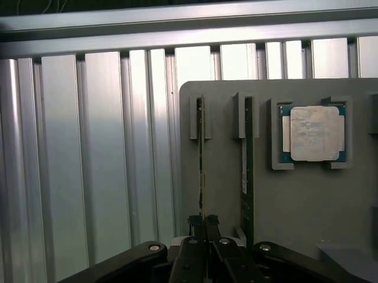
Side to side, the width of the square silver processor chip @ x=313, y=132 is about 0.04m.
